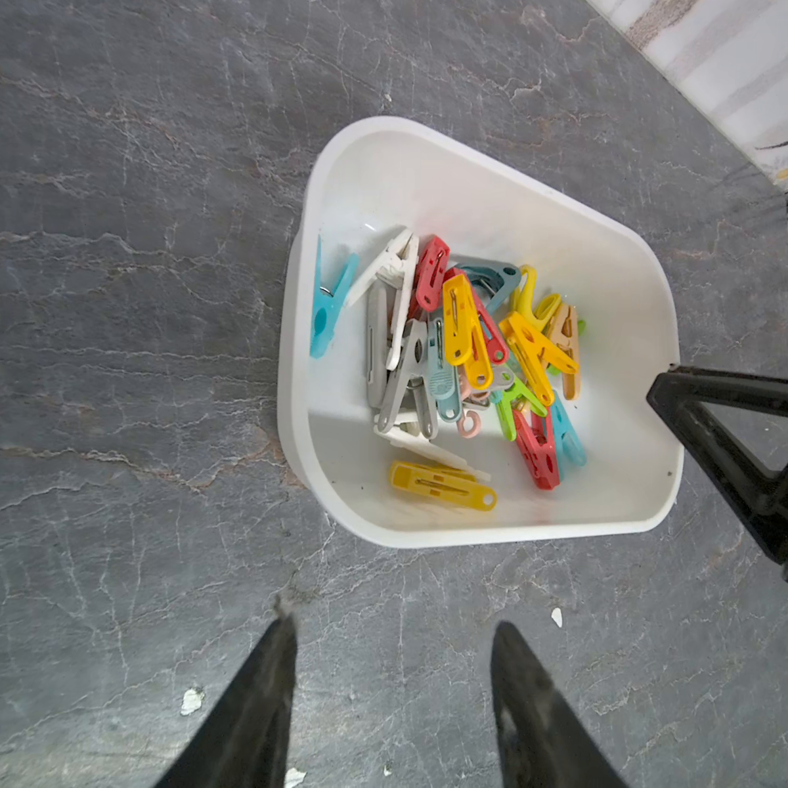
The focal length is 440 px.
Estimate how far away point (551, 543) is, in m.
0.293
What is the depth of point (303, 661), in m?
0.203
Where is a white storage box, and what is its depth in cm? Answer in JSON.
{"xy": [394, 176], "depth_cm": 20.9}
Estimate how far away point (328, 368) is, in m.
0.221
